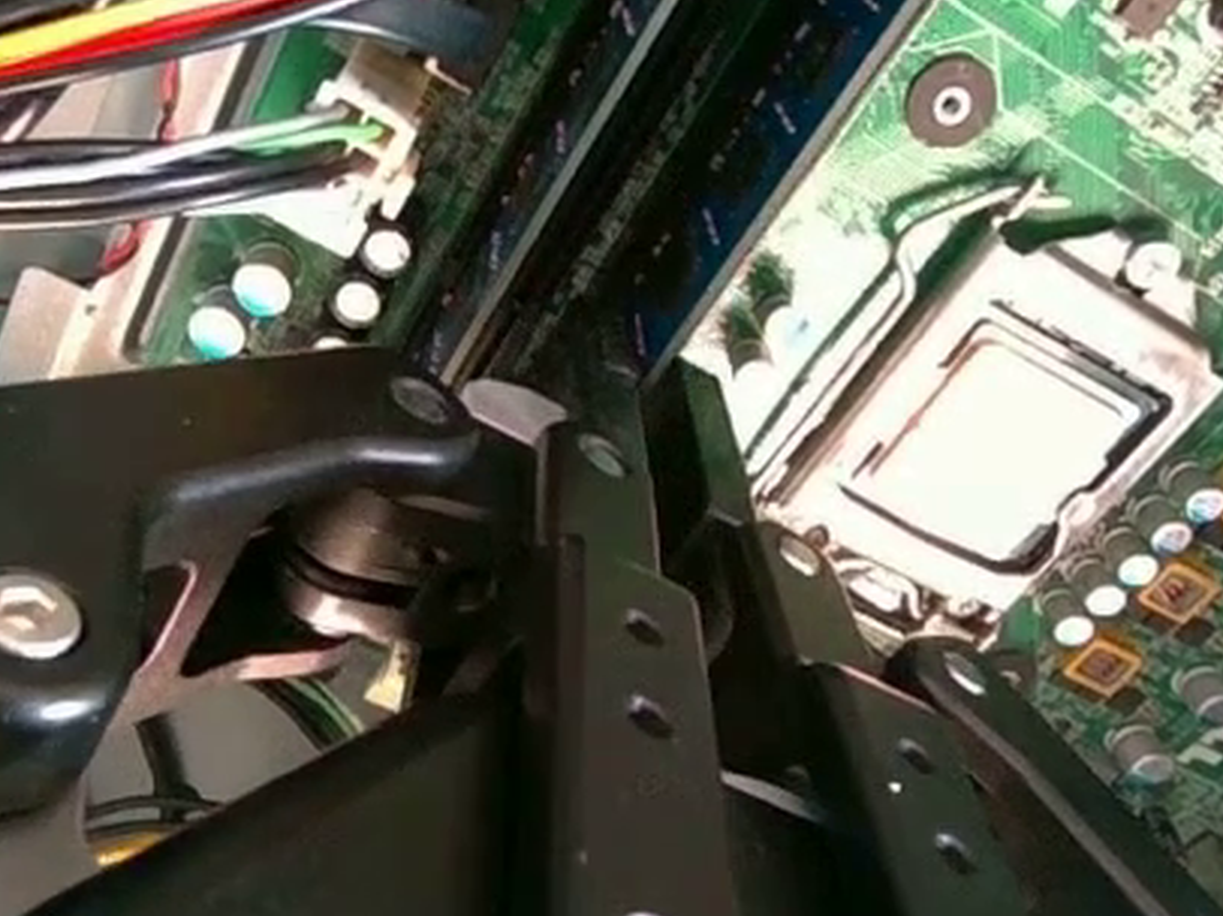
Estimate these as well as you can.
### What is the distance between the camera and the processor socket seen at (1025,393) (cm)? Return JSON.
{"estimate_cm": 17.5}

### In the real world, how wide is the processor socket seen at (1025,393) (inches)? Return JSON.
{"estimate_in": 2.2}

